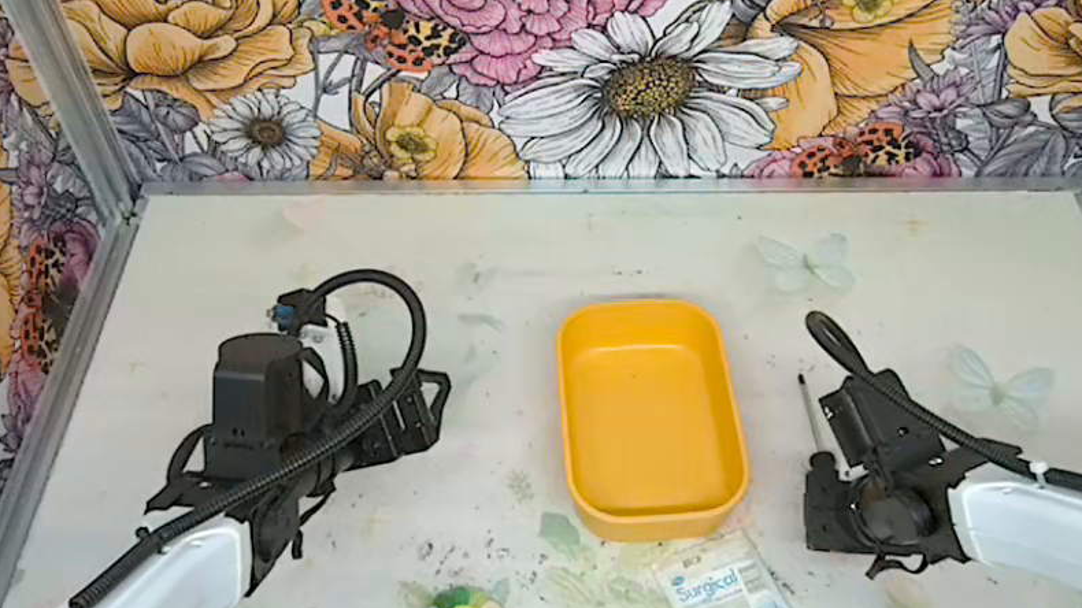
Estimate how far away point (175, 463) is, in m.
0.70
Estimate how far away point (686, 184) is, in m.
1.29
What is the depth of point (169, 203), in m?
1.25
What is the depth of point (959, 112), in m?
1.21
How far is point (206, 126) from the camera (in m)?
1.22
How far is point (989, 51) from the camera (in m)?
1.14
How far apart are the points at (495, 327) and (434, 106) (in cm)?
27.6
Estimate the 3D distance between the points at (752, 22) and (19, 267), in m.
0.80
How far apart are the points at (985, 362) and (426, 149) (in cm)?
67.0
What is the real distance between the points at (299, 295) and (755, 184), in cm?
66.3
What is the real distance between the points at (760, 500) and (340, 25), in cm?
65.3
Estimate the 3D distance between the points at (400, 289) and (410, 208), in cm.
50.8
